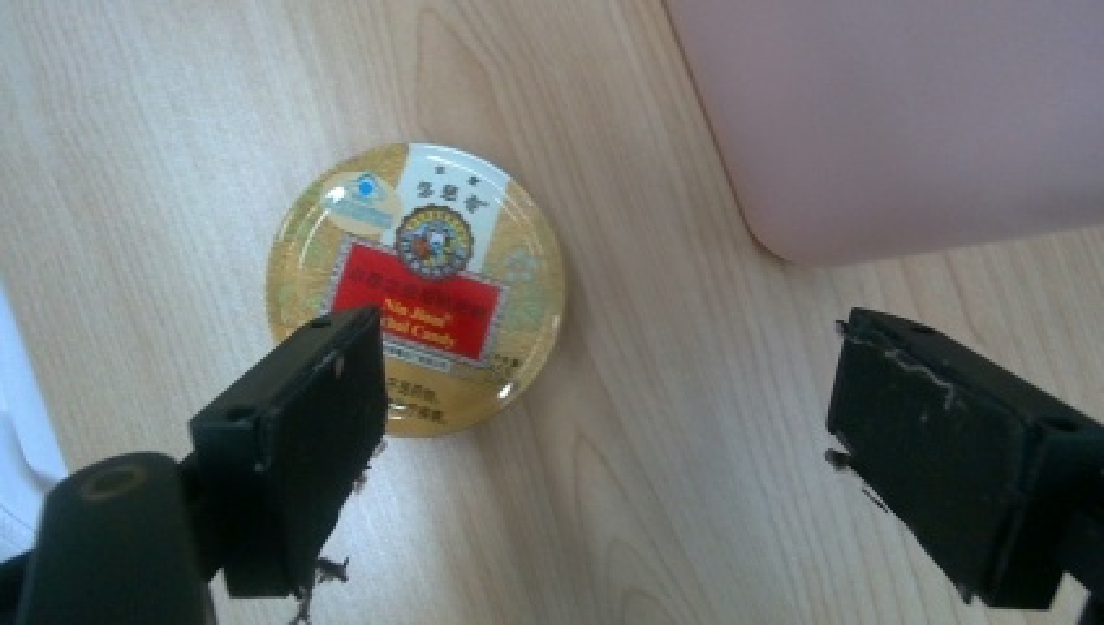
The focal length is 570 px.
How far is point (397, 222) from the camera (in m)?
0.133
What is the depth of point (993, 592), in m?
0.066
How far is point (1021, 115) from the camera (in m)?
0.080
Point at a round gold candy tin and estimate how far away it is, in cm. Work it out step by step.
Location: (415, 235)
Edges: (308, 189), (534, 374)
Apparent span = √((534 - 308)² + (374 - 189)²) = 292 px
Physical span ≈ 6.8 cm
Distance = focal length · physical span / apparent span = 570 · 6.8 / 292 = 13.3 cm
